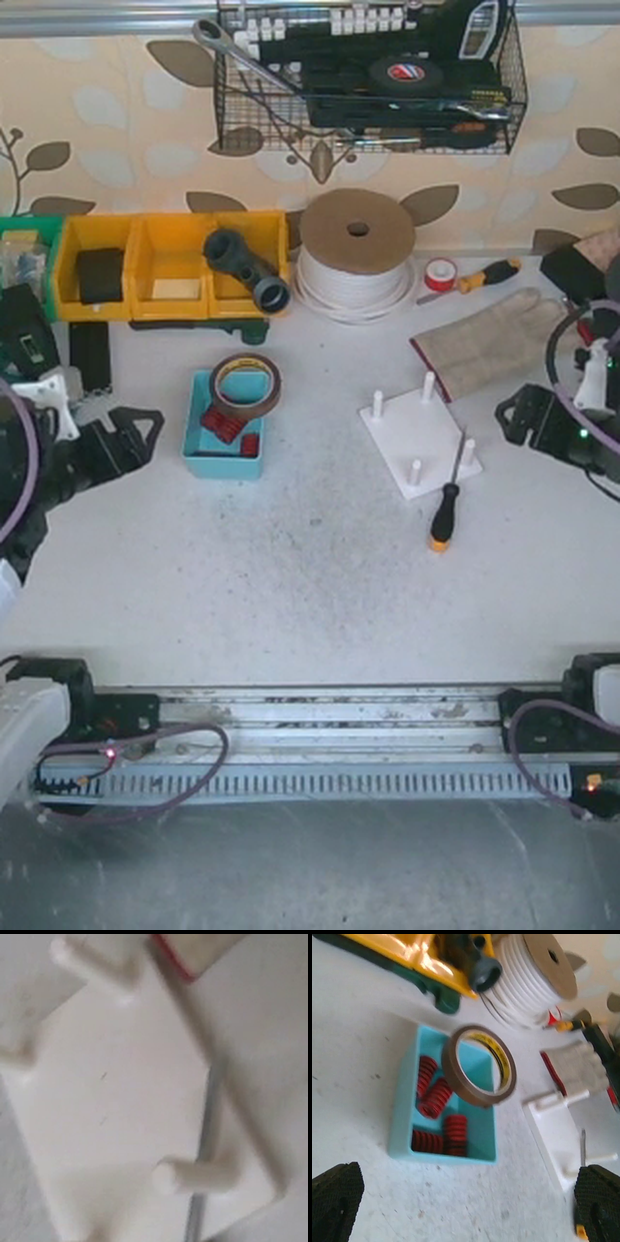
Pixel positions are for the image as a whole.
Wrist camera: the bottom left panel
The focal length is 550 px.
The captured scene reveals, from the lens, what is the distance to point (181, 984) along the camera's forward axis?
306mm

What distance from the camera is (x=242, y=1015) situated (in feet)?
0.936

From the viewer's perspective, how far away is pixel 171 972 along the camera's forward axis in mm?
310

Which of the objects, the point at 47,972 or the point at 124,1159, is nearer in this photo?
the point at 124,1159

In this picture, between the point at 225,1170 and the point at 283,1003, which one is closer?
the point at 225,1170

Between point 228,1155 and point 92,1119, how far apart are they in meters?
0.081

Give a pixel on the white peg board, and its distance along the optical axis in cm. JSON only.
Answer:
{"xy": [122, 1117], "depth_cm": 29.3}

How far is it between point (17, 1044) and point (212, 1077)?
0.484 ft

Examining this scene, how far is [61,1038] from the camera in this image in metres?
0.324

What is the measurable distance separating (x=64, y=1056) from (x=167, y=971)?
77 millimetres

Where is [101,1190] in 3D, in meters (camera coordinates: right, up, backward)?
(-0.028, -0.054, -0.291)

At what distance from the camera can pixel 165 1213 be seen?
10.64 inches

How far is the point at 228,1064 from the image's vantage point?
0.932ft

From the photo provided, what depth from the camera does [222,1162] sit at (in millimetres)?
262

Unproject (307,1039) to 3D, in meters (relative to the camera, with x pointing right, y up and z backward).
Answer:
(0.075, 0.024, -0.266)

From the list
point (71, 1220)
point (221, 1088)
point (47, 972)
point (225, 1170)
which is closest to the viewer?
point (225, 1170)

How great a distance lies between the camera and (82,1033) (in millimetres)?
317
